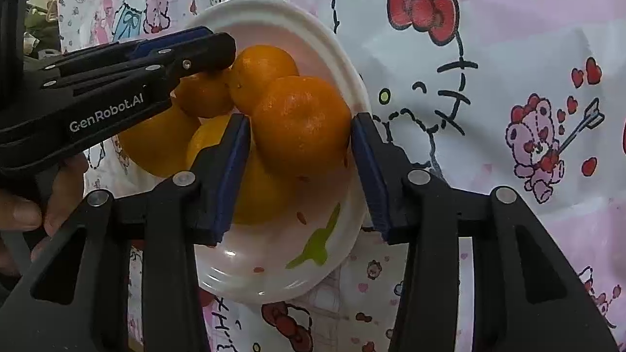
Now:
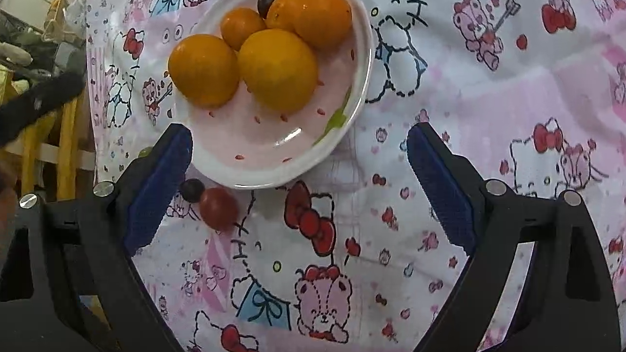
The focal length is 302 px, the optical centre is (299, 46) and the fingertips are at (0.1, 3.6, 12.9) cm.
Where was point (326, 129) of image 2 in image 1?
[305, 253]
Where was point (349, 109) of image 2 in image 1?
[332, 249]
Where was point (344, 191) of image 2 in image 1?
[323, 315]
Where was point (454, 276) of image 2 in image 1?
out of view
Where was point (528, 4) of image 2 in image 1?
[614, 112]
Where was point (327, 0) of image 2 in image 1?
[300, 103]
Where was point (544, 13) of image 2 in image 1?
out of view
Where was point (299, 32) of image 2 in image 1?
[259, 137]
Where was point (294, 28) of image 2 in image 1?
[255, 126]
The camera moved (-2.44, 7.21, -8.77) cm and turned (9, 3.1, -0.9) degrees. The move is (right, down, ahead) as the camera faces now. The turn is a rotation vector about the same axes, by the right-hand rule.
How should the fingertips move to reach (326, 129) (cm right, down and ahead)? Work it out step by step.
In image 1: (305, 253)
Lens distortion: too large to triangulate
Estimated depth ≈ 20.0 cm
Right of the camera ≈ 1.9 cm
Down from the camera ≈ 5.7 cm
Offset = (right, down, depth) - fingertips = (1.9, 5.7, 20.0) - (0.1, 3.6, 12.9) = (1.8, 2.1, 7.1) cm
Would the fingertips close on that exact spot? no
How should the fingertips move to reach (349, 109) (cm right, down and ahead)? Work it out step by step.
In image 1: (332, 249)
Lens distortion: too large to triangulate
Estimated depth ≈ 18.9 cm
Right of the camera ≈ 3.2 cm
Down from the camera ≈ 4.1 cm
Offset = (right, down, depth) - fingertips = (3.2, 4.1, 18.9) - (0.1, 3.6, 12.9) = (3.1, 0.5, 6.0) cm
Would the fingertips close on that exact spot? no
